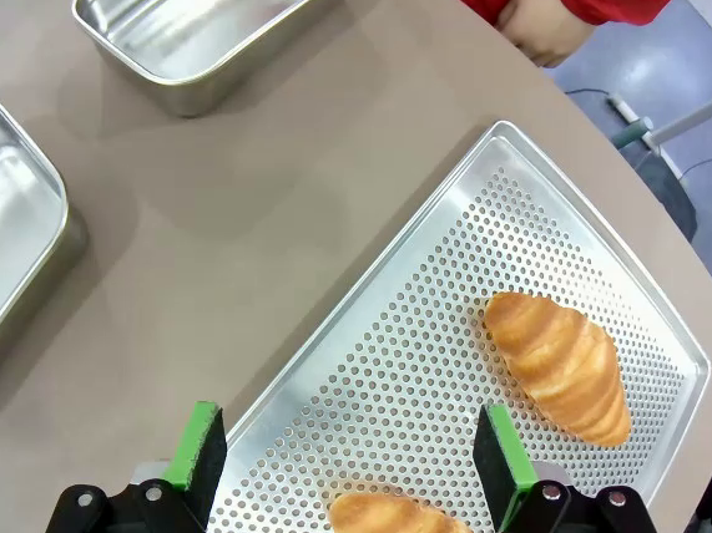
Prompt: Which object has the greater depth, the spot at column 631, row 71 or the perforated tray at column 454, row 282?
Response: The spot at column 631, row 71.

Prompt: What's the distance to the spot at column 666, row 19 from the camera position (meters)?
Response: 1.827 meters.

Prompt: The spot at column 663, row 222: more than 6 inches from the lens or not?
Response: Yes.

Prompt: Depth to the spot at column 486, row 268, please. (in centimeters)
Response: 29.3 centimeters.

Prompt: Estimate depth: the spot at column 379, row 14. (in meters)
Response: 0.314 meters.

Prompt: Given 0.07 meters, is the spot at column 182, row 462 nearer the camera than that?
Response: No.

